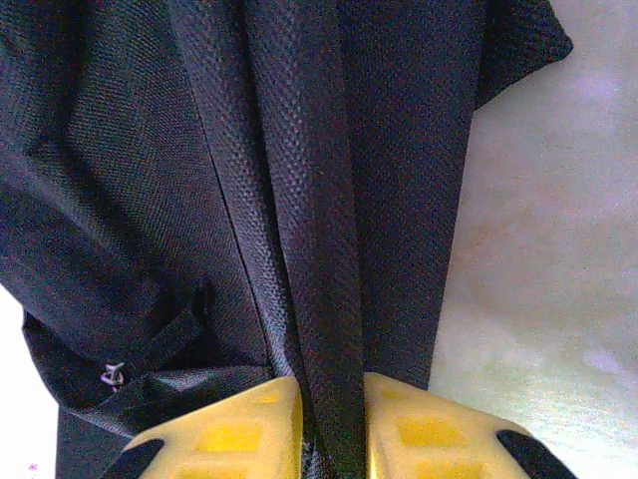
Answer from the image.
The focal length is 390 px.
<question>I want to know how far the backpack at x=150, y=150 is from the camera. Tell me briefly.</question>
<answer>12.0cm from the camera.</answer>
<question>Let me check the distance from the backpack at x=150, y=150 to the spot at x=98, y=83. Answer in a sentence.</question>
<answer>That's roughly 2.5cm.</answer>
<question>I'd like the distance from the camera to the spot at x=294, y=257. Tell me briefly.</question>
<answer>Depth: 7.4cm.</answer>
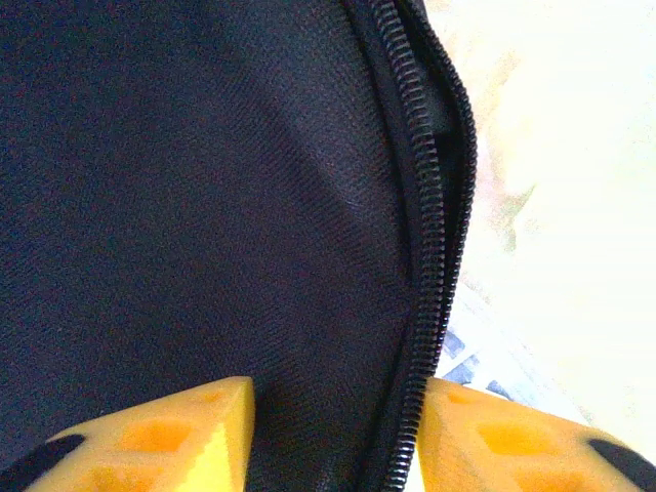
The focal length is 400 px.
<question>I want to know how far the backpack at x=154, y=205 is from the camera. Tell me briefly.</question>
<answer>12.9cm from the camera.</answer>
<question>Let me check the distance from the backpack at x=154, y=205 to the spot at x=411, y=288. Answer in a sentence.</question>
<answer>That's roughly 8.6cm.</answer>
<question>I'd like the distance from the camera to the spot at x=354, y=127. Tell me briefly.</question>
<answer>Depth: 9.7cm.</answer>
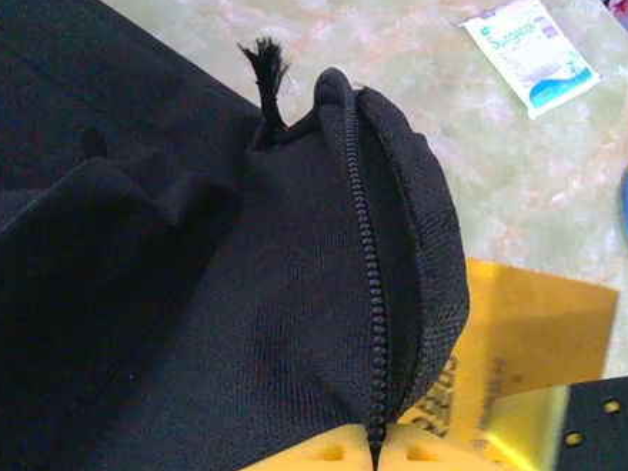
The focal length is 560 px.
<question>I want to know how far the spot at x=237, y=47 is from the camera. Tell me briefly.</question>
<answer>41.8cm from the camera.</answer>
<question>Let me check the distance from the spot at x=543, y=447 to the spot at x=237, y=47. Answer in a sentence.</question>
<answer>That's roughly 34.1cm.</answer>
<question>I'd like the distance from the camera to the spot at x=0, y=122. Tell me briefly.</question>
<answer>Depth: 31.1cm.</answer>
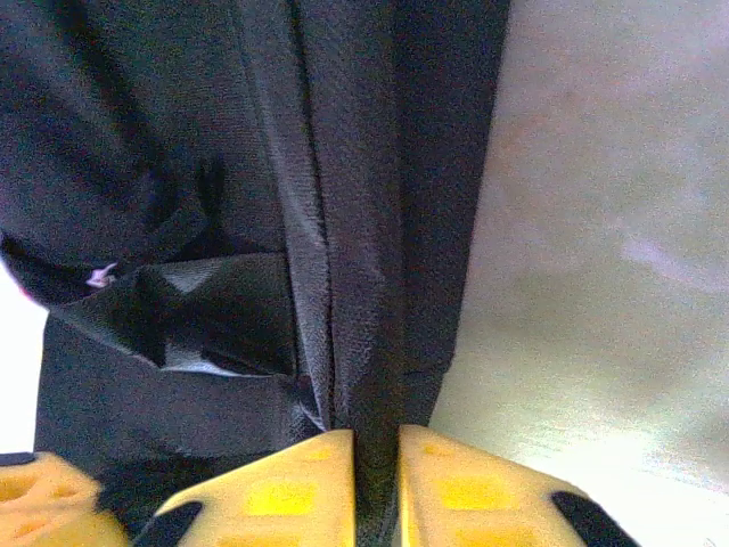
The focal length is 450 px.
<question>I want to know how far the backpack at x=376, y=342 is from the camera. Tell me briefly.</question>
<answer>8.8cm from the camera.</answer>
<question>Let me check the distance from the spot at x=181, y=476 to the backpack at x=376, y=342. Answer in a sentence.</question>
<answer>That's roughly 12.2cm.</answer>
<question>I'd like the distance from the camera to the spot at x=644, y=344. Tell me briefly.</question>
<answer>Depth: 9.5cm.</answer>
